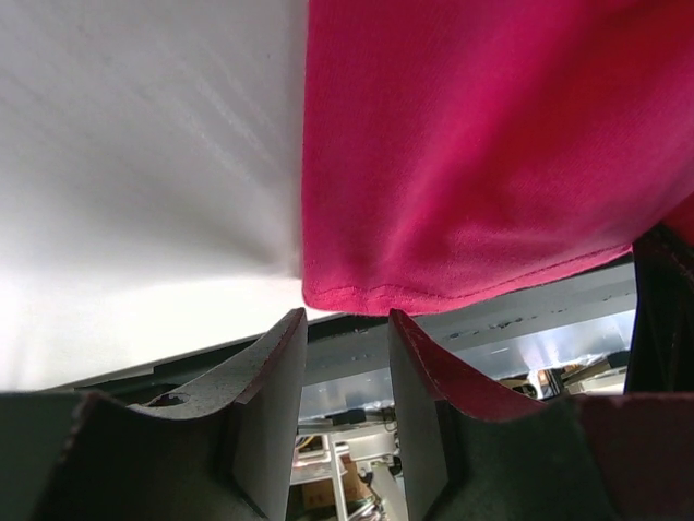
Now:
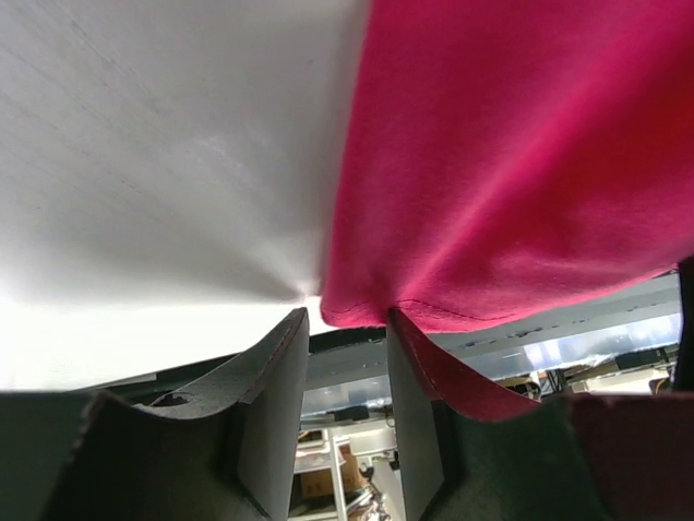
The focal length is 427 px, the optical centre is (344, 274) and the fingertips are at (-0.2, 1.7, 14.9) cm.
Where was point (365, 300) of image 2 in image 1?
[341, 284]
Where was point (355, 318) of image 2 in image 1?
[334, 301]
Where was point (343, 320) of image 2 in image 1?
[322, 302]
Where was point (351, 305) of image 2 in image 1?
[329, 288]
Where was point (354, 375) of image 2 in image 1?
[345, 369]
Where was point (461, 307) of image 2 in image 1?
[429, 286]
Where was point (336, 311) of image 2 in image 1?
[315, 293]
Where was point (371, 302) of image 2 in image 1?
[348, 285]
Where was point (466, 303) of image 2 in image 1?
[432, 281]
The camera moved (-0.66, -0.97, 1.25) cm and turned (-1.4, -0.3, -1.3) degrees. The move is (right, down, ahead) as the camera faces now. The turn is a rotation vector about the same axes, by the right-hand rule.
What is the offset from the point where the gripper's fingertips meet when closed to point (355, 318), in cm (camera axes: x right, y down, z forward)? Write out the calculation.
Same point in image 1: (334, 301)
Lens distortion: small
With the camera's turn undone = (334, 301) rotated by (1.4, 0.3, 1.3) degrees = (336, 290)
Shift in y = 290 - 318 = -28 px
Pixels from centre = 290 - 274 = 16 px
Depth = (focal length * move down - pixels from centre * move ahead) / shift = (427 * (-0.97) - 16 * 1.25) / (-28) = (-414.19 - 20) / (-28) = -434.19 / (-28) = 15.5 cm
Right of the camera = (x - centre x) * depth / focal length = (355 - 344) * 15.5 / 427 = 0.4 cm
Down from the camera = (y - centre y) * depth / focal length = (318 - 274) * 15.5 / 427 = 1.6 cm
Offset = (right, down, depth) - fingertips = (0.4, 1.6, 15.5) - (-0.2, 1.7, 14.9) = (0.6, -0.1, 0.6) cm
Between the fingers? yes
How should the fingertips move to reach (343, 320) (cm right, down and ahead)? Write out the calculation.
Same point in image 1: (322, 302)
Lens distortion: small
With the camera's turn undone = (322, 302) rotated by (1.4, 0.3, 1.3) degrees = (324, 291)
Shift in y = 291 - 320 = -29 px
Pixels from centre = 291 - 274 = 17 px
Depth = (focal length * move down - pixels from centre * move ahead) / shift = (427 * (-0.97) - 17 * 1.25) / (-29) = (-414.19 - 21.25) / (-29) = -435.44 / (-29) = 15.0 cm
Right of the camera = (x - centre x) * depth / focal length = (343 - 344) * 15.0 / 427 = 0.0 cm
Down from the camera = (y - centre y) * depth / focal length = (320 - 274) * 15.0 / 427 = 1.6 cm
Offset = (right, down, depth) - fingertips = (0.0, 1.6, 15.0) - (-0.2, 1.7, 14.9) = (0.2, -0.1, 0.1) cm
Between the fingers? yes
